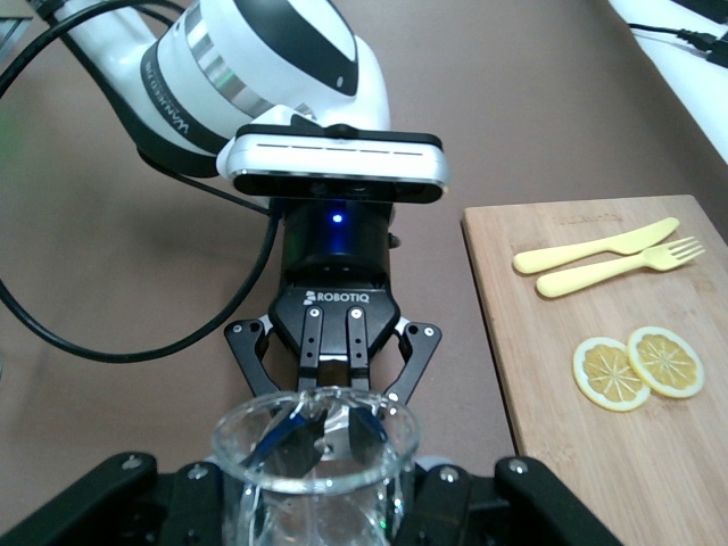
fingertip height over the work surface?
7.0 inches

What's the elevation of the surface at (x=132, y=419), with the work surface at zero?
0.0 inches

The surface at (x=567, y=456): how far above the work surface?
0.7 inches

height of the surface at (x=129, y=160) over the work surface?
0.0 inches

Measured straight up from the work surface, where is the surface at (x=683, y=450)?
0.7 inches

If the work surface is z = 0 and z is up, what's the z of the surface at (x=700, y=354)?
0.7 inches

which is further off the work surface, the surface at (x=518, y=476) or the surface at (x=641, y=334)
The surface at (x=518, y=476)

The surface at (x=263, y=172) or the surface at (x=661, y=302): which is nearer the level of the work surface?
The surface at (x=661, y=302)

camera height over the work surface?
13.7 inches

